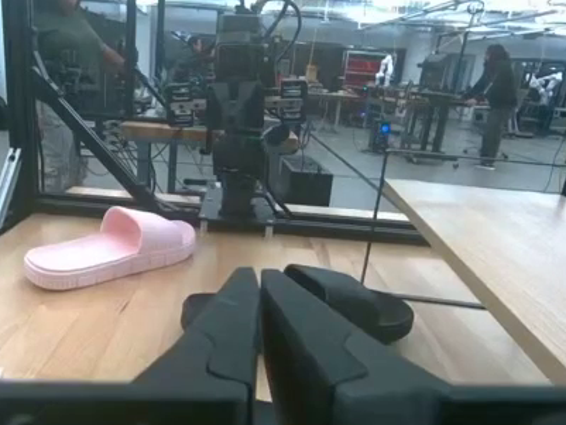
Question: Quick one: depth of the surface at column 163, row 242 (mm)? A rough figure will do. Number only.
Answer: 580

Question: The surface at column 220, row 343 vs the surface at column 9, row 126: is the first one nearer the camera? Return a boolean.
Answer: true

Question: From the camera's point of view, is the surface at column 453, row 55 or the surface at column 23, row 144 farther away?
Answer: surface at column 453, row 55

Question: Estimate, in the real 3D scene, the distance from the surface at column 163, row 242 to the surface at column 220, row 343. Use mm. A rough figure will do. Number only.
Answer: 532

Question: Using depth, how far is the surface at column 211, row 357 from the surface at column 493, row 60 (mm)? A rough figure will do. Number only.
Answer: 4524

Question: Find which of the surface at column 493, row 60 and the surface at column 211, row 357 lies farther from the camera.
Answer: surface at column 493, row 60

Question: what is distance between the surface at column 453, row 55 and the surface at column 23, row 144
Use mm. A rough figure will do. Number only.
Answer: 3947

